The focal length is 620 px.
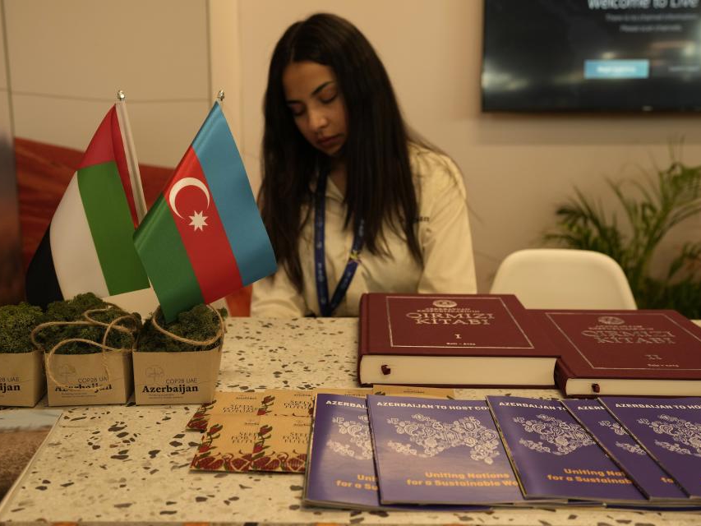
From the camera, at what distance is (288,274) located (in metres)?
1.76

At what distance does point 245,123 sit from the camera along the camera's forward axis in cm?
303

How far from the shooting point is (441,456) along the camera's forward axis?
2.32 feet

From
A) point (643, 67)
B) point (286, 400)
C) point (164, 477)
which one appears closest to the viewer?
point (164, 477)

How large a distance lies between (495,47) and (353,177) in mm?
1447

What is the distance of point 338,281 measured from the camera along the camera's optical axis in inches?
69.4

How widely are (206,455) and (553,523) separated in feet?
1.28

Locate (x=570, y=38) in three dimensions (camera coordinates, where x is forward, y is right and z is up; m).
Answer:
(2.80, 1.00, 1.02)

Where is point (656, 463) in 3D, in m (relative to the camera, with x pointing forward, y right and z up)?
(0.69, 0.34, -0.23)

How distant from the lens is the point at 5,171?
181 cm

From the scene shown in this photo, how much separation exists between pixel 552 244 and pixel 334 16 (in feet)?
5.87

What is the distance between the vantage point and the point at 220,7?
241 cm

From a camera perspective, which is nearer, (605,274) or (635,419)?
(635,419)

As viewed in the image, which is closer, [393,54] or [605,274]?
[605,274]

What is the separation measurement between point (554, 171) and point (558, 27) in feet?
2.16

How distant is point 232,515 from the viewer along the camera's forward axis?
63 cm

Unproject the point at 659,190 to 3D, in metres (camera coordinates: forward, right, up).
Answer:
(3.00, 1.51, 0.35)

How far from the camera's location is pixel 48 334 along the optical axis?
2.81ft

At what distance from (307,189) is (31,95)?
878mm

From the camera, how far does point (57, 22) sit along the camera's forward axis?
1870 mm

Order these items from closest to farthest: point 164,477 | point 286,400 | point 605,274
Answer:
point 164,477
point 286,400
point 605,274

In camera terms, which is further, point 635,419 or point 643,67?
point 643,67

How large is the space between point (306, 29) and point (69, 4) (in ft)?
2.52
